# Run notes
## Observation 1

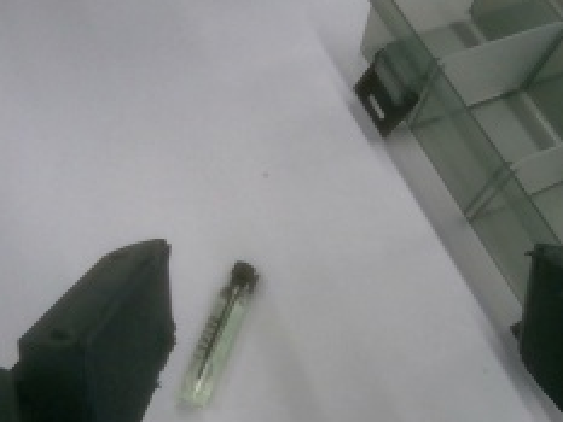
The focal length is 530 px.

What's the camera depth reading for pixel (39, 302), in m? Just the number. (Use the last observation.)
0.184
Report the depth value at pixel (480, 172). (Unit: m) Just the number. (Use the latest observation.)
0.189
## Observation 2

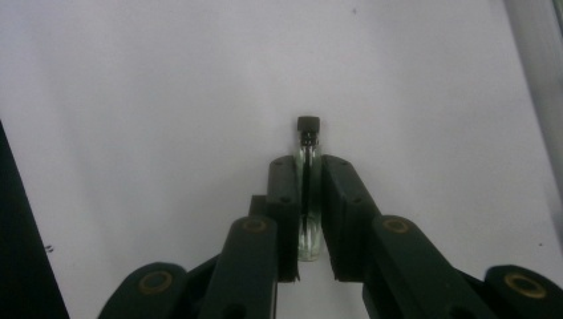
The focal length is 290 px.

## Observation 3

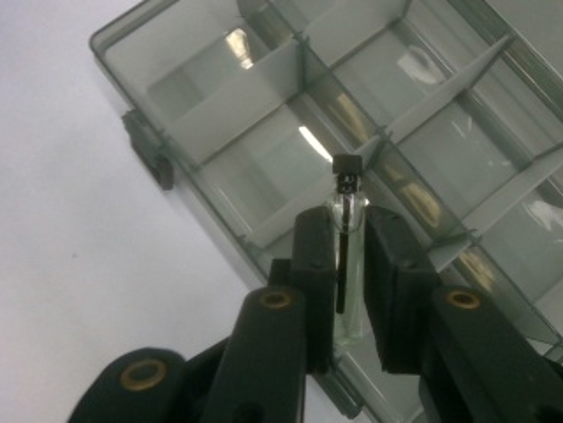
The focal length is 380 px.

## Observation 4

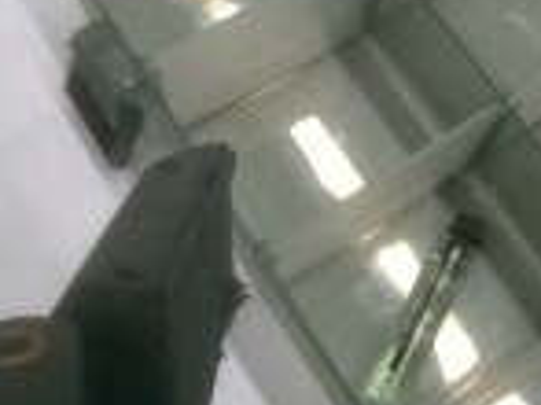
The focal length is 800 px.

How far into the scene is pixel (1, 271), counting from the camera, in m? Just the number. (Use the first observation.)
0.188
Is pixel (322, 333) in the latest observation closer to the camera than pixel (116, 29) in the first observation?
Yes
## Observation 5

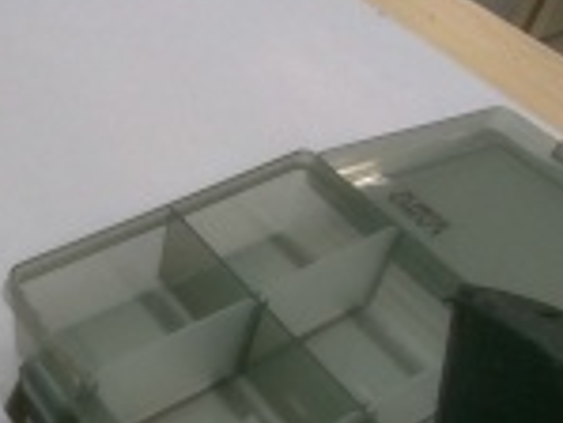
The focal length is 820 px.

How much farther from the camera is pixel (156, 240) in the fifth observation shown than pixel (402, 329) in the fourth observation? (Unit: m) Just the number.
0.089
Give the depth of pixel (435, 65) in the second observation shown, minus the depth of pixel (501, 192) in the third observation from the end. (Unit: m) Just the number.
-0.044
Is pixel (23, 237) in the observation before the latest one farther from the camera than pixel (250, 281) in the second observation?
Yes
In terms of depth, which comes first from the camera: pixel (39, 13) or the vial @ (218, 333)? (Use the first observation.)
vial @ (218, 333)
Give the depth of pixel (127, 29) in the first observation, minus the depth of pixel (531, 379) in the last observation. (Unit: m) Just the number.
0.151
